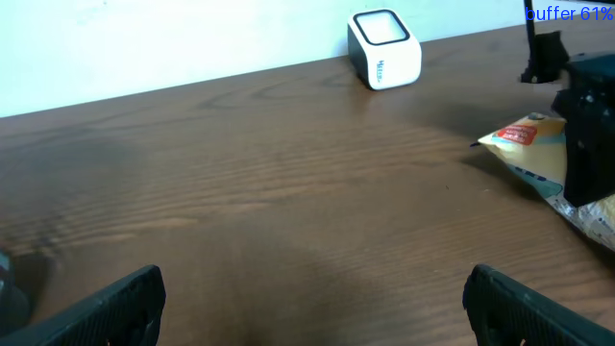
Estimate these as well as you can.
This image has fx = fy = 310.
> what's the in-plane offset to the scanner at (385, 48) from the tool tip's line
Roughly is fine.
right 11 centimeters, then up 4 centimeters
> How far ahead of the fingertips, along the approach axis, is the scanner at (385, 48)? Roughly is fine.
40 centimeters
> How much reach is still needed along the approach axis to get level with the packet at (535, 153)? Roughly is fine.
18 centimeters
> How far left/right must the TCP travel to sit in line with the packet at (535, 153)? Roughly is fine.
right 20 centimeters
